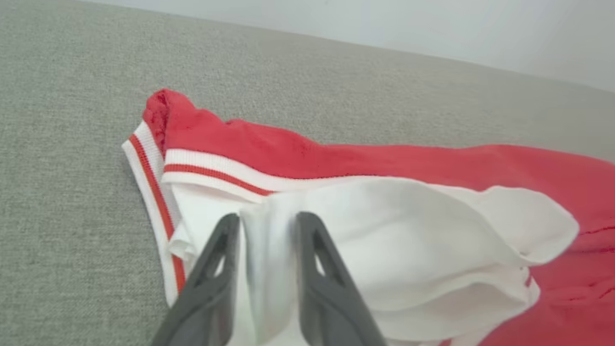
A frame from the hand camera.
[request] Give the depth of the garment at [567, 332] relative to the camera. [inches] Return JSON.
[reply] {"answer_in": 7.7}
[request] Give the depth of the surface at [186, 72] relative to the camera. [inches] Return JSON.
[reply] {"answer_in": 10.5}
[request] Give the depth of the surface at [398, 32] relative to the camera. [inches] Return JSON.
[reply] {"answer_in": 25.0}
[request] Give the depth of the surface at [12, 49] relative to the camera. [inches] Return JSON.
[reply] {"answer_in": 9.1}
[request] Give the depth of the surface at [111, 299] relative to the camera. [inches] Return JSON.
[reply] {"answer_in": 5.4}
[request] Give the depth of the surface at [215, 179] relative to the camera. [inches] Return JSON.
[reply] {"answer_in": 6.5}
